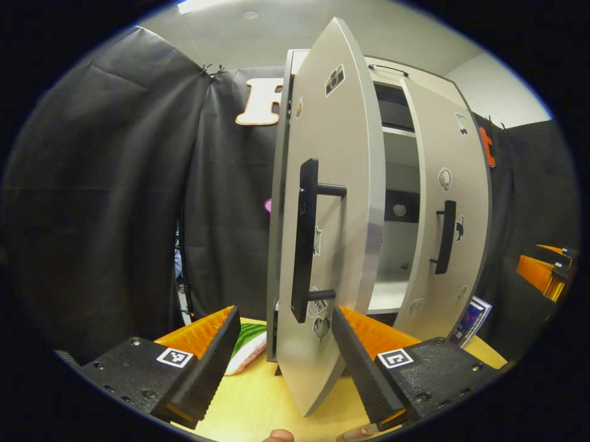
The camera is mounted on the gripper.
Prompt: Give an estimate of the distance between the point at (x=418, y=202) and the point at (x=409, y=341). (in cm)
Response: 61.6 centimetres

Prompt: Give an estimate of the distance between the point at (x=140, y=204) and the point at (x=308, y=119). (in cm)
Response: 48.2 centimetres

Prompt: Give an estimate of the distance between the point at (x=407, y=263) and the point at (x=394, y=186). (in cm)
Response: 29.6 centimetres

Prompt: Looking at this photo, what's the depth of the point at (x=161, y=282)? (in cm)
Response: 48.9 centimetres

Prompt: How far back from the lens is the point at (x=418, y=202)? (in cm)
Response: 56.3 centimetres

Prompt: Need the farther of the point at (x=308, y=119) and the point at (x=407, y=263) from the camera.
Response: the point at (x=407, y=263)

Prompt: Depth of the point at (x=409, y=341) from the viewer? (in cm)
Response: 7.5 centimetres

Prompt: Less than 20 centimetres between the lens and the point at (x=140, y=204)?
Response: no

